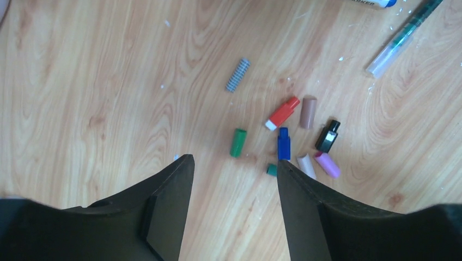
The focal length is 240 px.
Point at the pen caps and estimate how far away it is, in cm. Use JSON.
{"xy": [283, 144], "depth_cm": 24.0}
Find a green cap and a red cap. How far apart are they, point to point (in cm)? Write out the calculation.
Green cap: at (238, 142), depth ≈ 25.0 cm
Red cap: at (282, 113), depth ≈ 23.2 cm
Difference across the image ≈ 5.2 cm
Depth difference = 25.0 - 23.2 = 1.8 cm
Straight-line distance = sqrt(difference across the image^2 + depth difference^2) = sqrt(5.2^2 + 1.8^2) = 5.5 cm
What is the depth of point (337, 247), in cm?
6.1
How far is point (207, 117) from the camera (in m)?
0.257
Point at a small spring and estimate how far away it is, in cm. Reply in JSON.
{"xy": [237, 75], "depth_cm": 23.6}
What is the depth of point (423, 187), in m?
0.242
